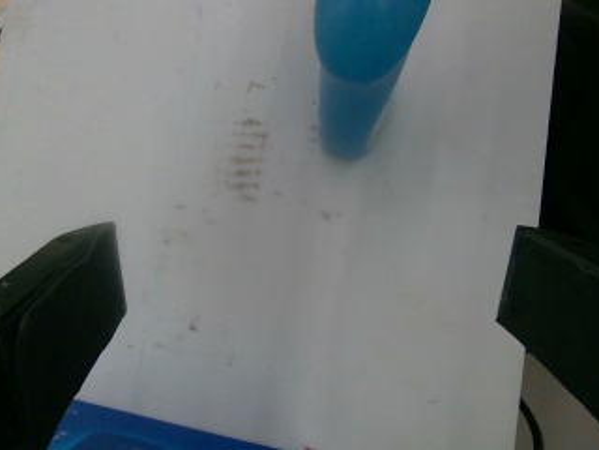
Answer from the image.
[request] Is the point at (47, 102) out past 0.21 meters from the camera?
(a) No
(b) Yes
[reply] b
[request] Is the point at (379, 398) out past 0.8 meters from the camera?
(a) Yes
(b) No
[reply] b
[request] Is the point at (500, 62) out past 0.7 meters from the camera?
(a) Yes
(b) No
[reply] b
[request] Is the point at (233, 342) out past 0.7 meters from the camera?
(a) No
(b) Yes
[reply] a
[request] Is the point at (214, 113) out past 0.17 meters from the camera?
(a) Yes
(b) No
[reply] a
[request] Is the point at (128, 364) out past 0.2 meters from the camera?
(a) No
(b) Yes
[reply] b
